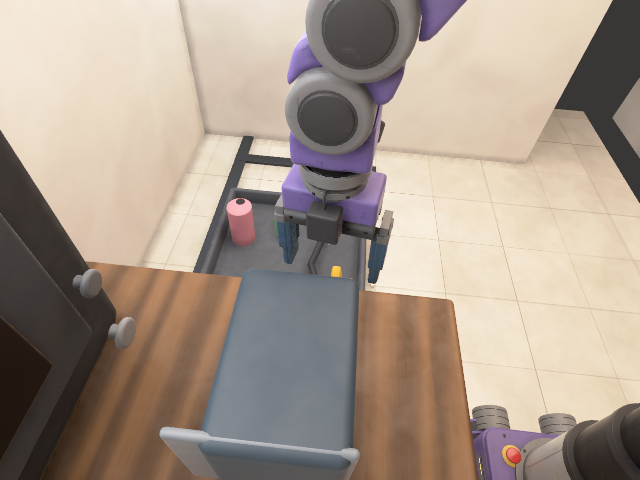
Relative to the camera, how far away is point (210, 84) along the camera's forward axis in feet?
6.954

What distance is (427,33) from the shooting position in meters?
0.250

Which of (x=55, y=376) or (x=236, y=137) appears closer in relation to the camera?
(x=55, y=376)

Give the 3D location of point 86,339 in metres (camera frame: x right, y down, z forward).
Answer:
(-0.247, 0.105, 0.428)

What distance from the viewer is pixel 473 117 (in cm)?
212.0

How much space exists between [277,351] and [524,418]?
1394mm

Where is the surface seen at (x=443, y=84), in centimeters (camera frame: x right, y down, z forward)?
(61.2, -77.0, 200.1)

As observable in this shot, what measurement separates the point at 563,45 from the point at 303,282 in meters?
2.039

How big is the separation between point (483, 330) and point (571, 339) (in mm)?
345

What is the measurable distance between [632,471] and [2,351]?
2.766 feet

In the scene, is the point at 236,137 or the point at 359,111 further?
the point at 236,137

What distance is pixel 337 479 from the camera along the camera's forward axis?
299 mm

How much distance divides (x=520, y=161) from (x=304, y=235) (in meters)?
1.358

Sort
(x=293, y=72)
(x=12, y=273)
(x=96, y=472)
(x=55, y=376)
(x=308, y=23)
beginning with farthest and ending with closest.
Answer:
(x=96, y=472) → (x=55, y=376) → (x=12, y=273) → (x=293, y=72) → (x=308, y=23)

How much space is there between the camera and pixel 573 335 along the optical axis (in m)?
1.602

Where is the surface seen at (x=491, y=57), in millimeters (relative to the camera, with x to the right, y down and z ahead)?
(799, -850, 1882)

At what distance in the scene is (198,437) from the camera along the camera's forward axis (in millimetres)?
277

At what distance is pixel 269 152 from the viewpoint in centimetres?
227.2

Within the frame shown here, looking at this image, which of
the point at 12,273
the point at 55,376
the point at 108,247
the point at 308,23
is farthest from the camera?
the point at 108,247

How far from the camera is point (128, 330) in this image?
463 millimetres

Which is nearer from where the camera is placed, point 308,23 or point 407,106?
point 308,23

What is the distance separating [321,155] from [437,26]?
0.432 feet

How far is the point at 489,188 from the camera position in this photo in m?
2.159
